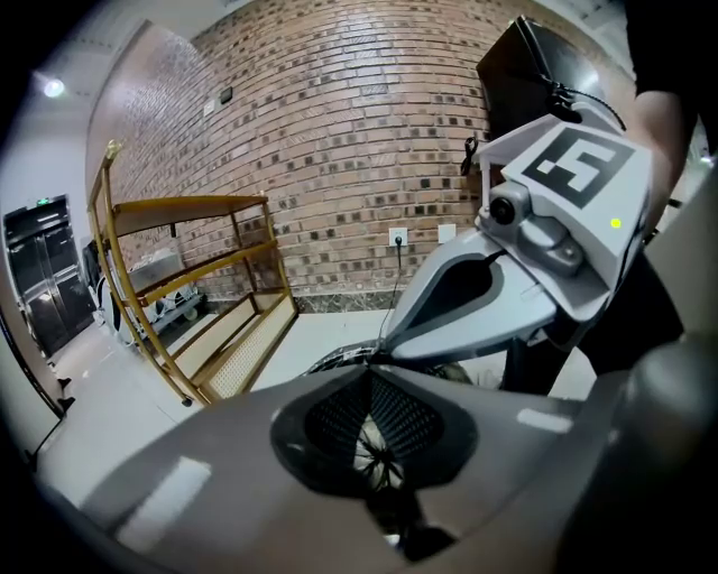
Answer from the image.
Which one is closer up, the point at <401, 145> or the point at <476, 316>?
point at <476, 316>

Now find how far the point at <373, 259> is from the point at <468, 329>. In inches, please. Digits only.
30.2

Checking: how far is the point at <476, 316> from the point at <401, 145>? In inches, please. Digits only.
32.7

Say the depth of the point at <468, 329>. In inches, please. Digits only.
3.3

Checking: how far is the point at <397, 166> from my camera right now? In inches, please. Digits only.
25.7

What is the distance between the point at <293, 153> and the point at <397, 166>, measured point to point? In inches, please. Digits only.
19.4

